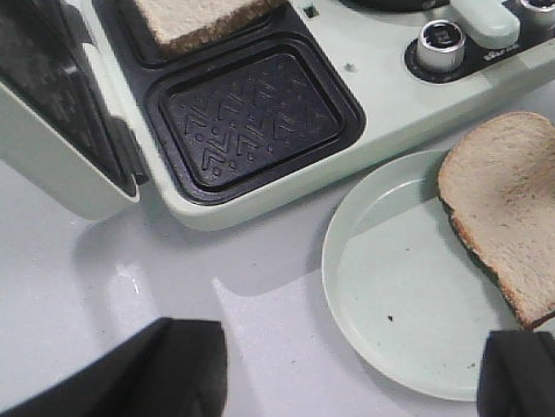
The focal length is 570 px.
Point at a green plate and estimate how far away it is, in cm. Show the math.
Location: (418, 309)
Edge pixels: (365, 178), (459, 400)
Size in pixels = √((459 − 365)² + (400 − 178)²) = 241 px
Real size ≈ 16.7 cm
Distance from the camera = focal length × real size / size in pixels = 570 × 16.7 / 241 = 39.5 cm
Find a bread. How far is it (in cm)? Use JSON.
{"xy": [503, 177], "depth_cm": 39.7}
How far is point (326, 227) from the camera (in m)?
0.423
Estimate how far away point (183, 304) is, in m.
0.398
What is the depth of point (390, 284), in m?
0.395
